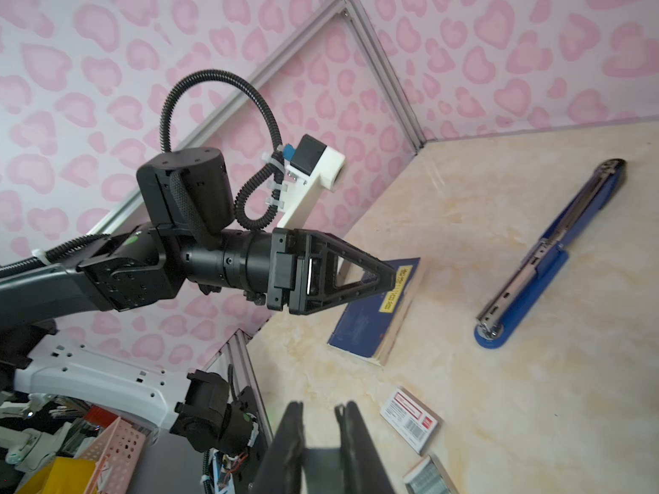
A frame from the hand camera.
- Which of the blue stapler and the dark blue book is at the greater distance from the camera?
- The dark blue book
- Can u tell how long the blue stapler is
- 28.9 cm
